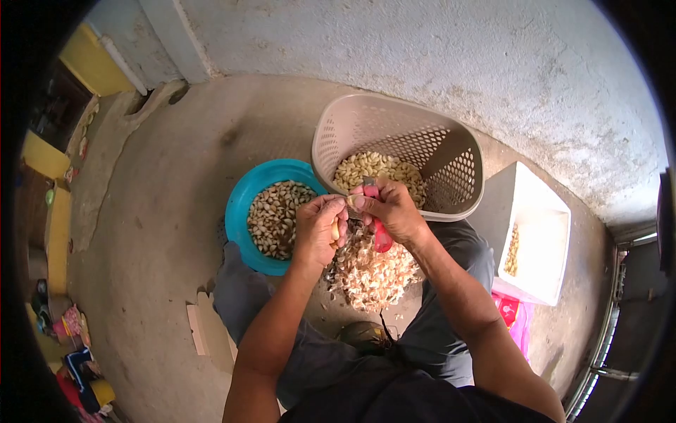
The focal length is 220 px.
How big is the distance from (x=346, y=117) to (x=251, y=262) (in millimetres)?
551

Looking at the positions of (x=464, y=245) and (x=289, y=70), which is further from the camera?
(x=289, y=70)

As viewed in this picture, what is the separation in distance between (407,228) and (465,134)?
409 millimetres

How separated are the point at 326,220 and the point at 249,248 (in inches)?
19.28

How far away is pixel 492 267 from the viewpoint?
14.51 inches

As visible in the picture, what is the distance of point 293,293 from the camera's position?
0.32 meters

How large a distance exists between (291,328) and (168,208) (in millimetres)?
1103

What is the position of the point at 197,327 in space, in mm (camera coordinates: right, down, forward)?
(-752, 536, 801)

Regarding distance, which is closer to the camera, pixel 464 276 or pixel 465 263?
pixel 464 276

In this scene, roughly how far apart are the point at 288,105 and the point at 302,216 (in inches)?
35.12

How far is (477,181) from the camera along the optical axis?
49.8 centimetres

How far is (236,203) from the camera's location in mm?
712

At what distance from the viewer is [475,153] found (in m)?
0.52

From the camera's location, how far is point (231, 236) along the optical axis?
0.69 meters

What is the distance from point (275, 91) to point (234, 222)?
74.7 centimetres

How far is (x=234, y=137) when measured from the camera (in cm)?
89.2

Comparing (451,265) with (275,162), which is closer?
(451,265)

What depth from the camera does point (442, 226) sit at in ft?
1.93

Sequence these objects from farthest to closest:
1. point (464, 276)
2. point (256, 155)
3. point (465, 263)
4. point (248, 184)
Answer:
point (256, 155) > point (248, 184) > point (465, 263) > point (464, 276)

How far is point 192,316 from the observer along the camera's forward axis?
80.2 cm

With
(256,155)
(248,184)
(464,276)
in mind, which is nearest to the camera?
(464,276)

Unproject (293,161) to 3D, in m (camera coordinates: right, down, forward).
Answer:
(-0.201, -0.231, 0.790)

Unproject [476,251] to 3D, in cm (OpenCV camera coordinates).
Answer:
(26.5, 6.0, 37.7)
